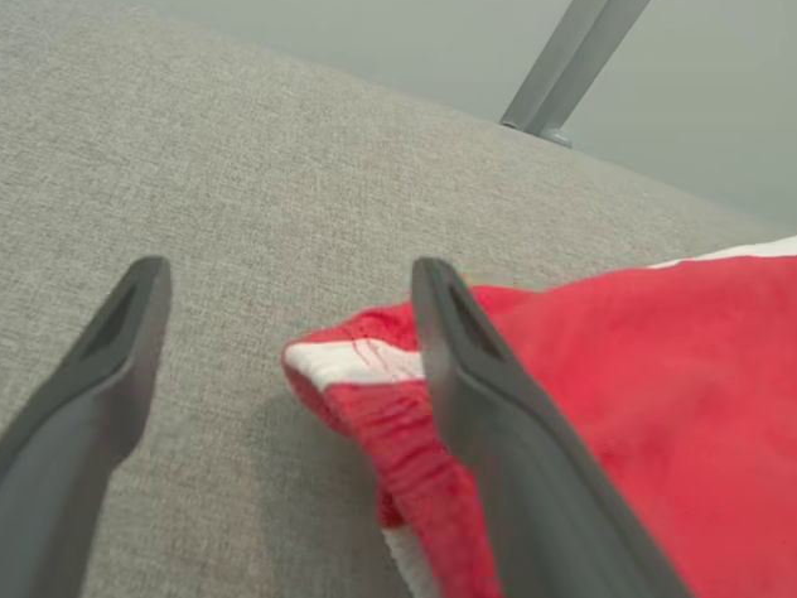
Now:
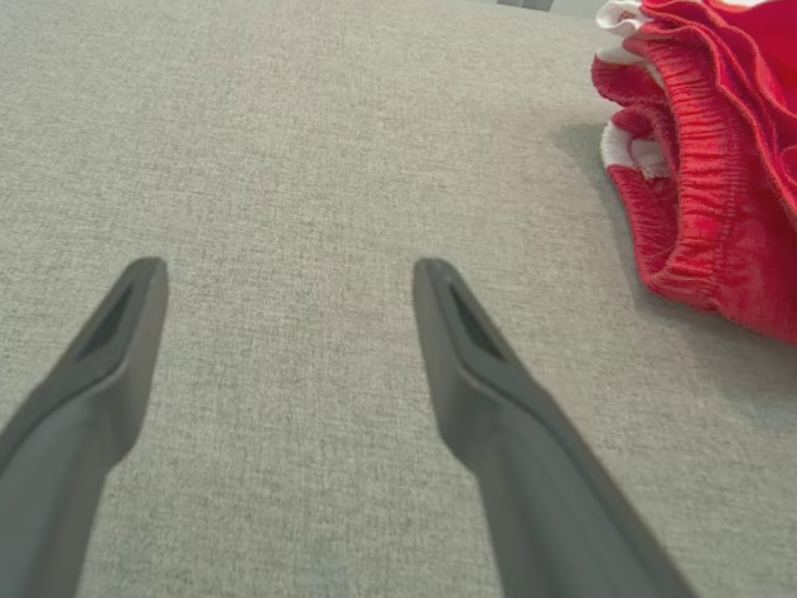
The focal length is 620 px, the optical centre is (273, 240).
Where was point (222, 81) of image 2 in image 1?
hidden
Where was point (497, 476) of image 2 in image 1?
on the gripper
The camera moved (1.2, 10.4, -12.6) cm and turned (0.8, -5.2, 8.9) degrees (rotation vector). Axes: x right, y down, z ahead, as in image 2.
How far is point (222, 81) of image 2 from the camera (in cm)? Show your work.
In image 1: hidden, so can't triangulate
Estimated depth ~ 29.1 cm
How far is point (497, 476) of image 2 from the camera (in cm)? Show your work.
In image 1: it moves with the camera, so can't triangulate
Estimated depth ~ 7.2 cm
